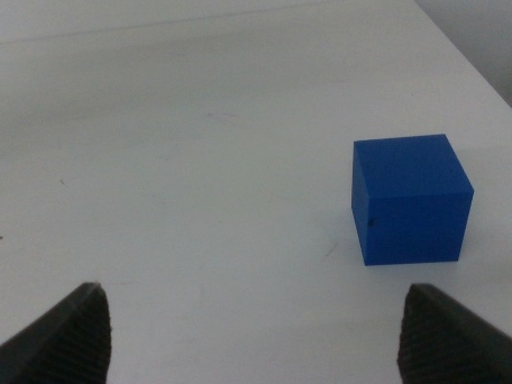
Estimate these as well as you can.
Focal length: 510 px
the blue cube depth along approach from the jaw tips (mm) = 136
the blue cube lateral offset from the gripper axis (mm) = right by 84
